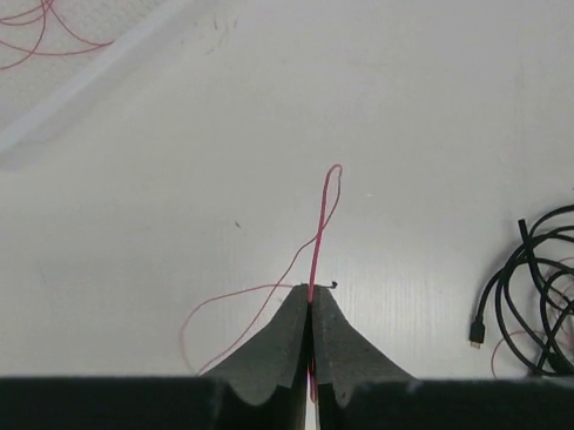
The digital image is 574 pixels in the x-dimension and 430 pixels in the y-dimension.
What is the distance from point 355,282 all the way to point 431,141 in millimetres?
171

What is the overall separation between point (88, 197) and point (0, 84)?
13.2 cm

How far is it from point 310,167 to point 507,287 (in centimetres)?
23.6

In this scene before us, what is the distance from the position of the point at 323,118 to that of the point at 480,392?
0.465 m

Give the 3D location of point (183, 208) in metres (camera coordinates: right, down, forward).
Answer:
(-0.105, -0.005, 0.461)

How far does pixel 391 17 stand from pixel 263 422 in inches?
20.83

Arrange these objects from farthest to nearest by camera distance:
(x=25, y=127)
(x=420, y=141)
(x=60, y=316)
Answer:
(x=420, y=141)
(x=60, y=316)
(x=25, y=127)

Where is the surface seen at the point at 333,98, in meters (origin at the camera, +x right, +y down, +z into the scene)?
(0.046, -0.121, 0.487)

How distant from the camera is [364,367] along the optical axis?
7.9cm

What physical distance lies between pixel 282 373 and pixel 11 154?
47.8 cm

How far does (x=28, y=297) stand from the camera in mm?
444

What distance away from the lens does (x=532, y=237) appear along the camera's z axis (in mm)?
468

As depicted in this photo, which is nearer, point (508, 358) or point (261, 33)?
point (508, 358)

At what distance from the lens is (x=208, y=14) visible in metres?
0.492

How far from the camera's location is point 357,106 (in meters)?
0.487

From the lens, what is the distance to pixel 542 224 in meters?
0.478

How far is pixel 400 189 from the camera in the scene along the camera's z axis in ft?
1.559

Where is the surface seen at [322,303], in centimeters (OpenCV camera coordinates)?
(0.9, 2.4, 12.3)

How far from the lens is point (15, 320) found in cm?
44.0

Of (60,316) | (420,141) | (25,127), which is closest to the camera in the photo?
(25,127)

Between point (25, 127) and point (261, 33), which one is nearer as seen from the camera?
point (25, 127)

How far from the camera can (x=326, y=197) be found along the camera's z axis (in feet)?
1.540

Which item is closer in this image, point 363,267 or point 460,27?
point 363,267
